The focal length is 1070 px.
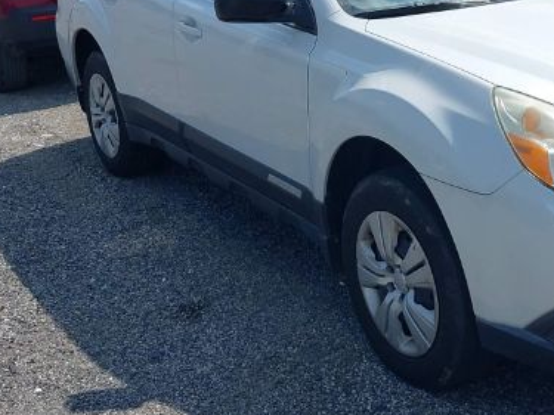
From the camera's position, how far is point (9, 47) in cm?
895

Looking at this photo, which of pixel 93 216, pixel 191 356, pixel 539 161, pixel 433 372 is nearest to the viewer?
pixel 539 161

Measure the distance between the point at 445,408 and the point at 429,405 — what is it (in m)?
0.06

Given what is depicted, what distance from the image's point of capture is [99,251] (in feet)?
18.2

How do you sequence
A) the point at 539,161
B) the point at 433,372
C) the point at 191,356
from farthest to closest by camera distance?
the point at 191,356 → the point at 433,372 → the point at 539,161

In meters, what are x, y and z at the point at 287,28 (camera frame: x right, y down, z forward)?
(0.04, -0.72, 4.26)

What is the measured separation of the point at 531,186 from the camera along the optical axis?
3.10 metres

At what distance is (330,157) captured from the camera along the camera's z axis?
400 cm

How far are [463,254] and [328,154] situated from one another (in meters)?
0.83

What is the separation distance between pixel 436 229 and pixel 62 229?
9.81 feet

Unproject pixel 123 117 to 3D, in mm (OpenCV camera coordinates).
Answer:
(-865, -515, 6163)

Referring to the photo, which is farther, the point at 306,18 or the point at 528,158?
the point at 306,18

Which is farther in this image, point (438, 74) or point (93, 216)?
point (93, 216)

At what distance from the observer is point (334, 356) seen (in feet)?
13.7

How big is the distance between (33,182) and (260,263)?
220 centimetres

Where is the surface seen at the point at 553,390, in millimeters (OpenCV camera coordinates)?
(983, 655, 3755)

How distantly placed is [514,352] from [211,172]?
2.24 m

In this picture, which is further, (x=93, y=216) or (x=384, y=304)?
(x=93, y=216)

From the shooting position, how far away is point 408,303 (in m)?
3.73

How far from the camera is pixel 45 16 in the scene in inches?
349

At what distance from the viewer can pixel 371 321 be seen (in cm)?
396

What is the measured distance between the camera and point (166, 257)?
5.38m

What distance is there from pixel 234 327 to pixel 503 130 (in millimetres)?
1764
